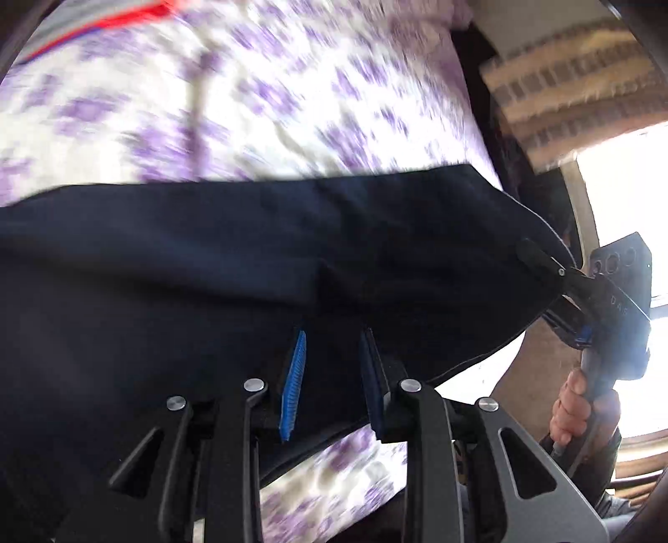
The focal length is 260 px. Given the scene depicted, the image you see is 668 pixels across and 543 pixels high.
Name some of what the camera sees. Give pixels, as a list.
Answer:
- bright window (626,188)

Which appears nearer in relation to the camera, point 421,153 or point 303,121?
point 303,121

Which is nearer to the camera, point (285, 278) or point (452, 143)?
point (285, 278)

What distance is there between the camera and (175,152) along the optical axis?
5.02 inches

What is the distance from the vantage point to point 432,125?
327 millimetres

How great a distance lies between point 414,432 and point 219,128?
0.196 meters

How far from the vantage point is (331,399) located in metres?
0.136

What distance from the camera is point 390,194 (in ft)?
0.749

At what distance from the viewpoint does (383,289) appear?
0.619 ft

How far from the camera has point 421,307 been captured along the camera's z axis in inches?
7.23

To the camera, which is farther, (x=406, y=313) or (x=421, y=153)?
(x=421, y=153)

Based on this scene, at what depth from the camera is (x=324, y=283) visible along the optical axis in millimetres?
186

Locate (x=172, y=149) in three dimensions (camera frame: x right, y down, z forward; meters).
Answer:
(-0.101, -0.078, 0.126)

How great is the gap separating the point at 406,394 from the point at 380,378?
1.4 cm

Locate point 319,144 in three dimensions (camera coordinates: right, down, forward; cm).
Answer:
(-1.0, -10.7, 19.5)

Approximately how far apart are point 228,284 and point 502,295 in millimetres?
204

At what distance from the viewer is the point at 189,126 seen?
0.131 meters

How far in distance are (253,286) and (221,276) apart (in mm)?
21
